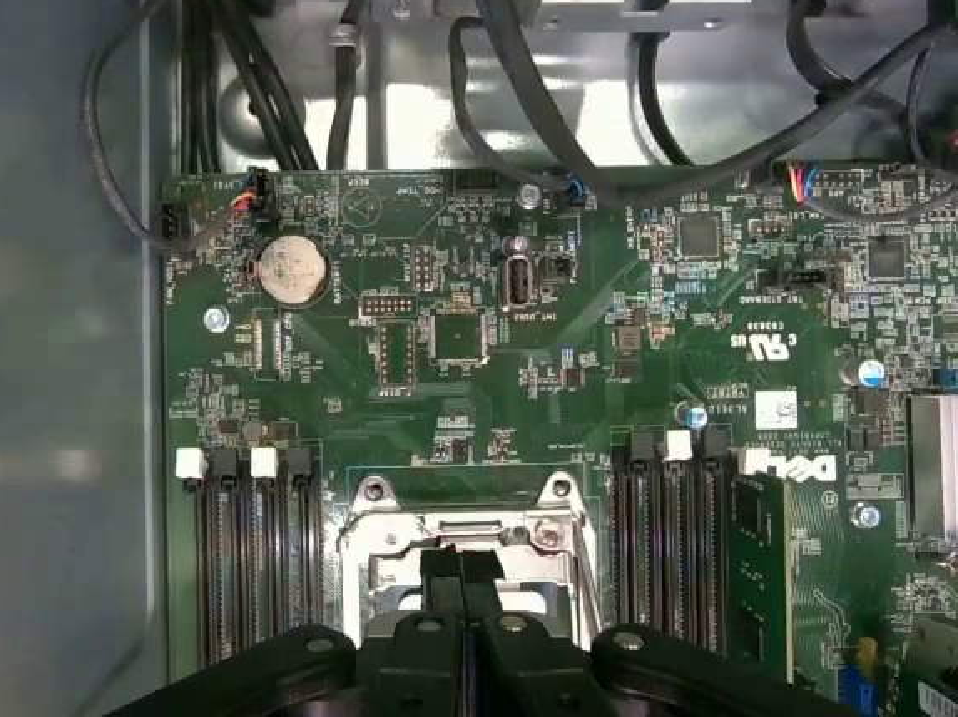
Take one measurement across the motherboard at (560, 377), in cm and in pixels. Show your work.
Physical size ≈ 13.2 cm
Opposite edges: (560, 179), (560, 620)
Apparent size = 620 − 179 = 441 px
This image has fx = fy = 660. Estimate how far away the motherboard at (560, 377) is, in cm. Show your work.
Distance = focal length × physical size ÷ apparent size = 660 × 13.2 ÷ 441 = 19.8 cm
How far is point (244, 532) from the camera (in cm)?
19.8
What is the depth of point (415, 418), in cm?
20.2
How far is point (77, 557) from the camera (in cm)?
15.4
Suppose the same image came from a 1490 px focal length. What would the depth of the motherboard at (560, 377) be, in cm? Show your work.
Distance = focal length × physical size ÷ apparent size = 1490 × 13.2 ÷ 441 = 44.6 cm
